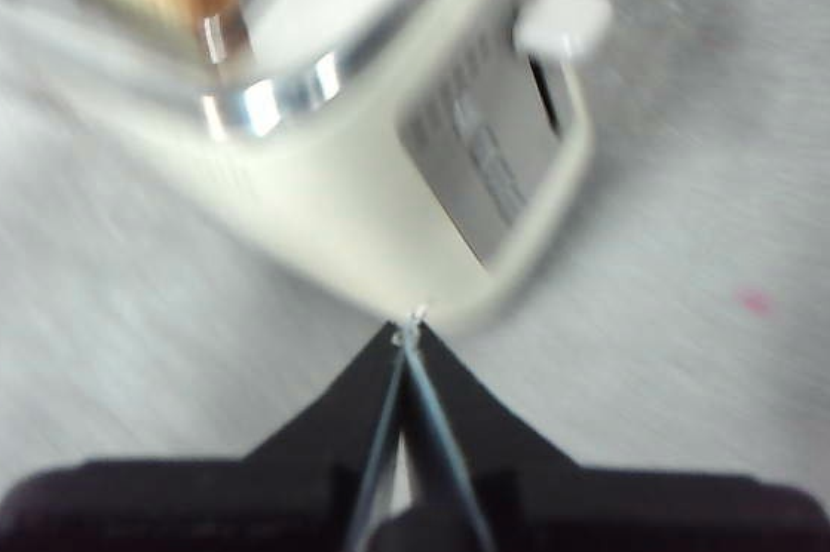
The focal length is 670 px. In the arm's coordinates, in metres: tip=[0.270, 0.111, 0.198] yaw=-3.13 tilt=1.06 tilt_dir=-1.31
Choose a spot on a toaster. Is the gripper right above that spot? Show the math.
Toaster: at (394, 140)
Where the gripper would land: (593, 522)
Offset right in the image ≈ -0.022 m
Offset up in the image ≈ 0.084 m
Image right, in the arm's axes = (cos(yaw), sin(yaw)) = (cos(-3.13), sin(-3.13)) = (-1.000, -0.012)
Image up, in the arm's axes = (-sin(yaw), cos(yaw)) = (0.012, -1.000)
Move = offset right × image right + offset up × image up = -0.022 × (-1.000, -0.012) + 0.084 × (0.012, -1.000) = (0.023, -0.084) m
Target = tip + move = (0.270, 0.111) + (0.023, -0.084) = (0.293, 0.027) m
Length of the move = √(0.023² + (-0.084)²) = 0.087 m
Lined up (within 0.02 m)? 0.087 ≥ 0.02, so no
